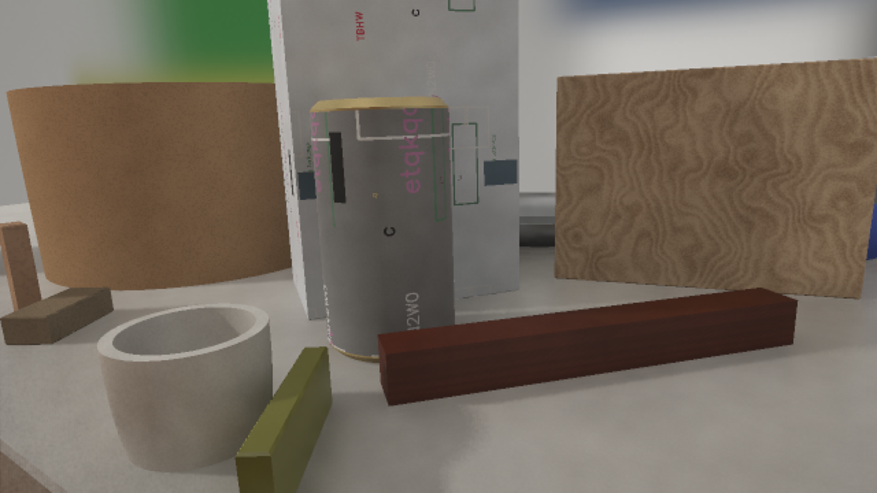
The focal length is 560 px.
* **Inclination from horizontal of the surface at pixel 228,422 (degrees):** 84
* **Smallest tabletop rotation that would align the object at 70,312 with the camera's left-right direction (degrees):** 87
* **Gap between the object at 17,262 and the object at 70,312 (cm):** 0.8
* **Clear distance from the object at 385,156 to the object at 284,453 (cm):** 3.8
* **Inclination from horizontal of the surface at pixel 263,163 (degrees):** 89
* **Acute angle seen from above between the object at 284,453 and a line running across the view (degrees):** 89
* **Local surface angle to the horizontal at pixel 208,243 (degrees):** 89
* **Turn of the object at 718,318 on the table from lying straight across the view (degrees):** 14
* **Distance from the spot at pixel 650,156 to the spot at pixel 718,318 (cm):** 13.4
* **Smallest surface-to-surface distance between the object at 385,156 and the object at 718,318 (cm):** 1.4
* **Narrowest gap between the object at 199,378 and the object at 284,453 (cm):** 0.8
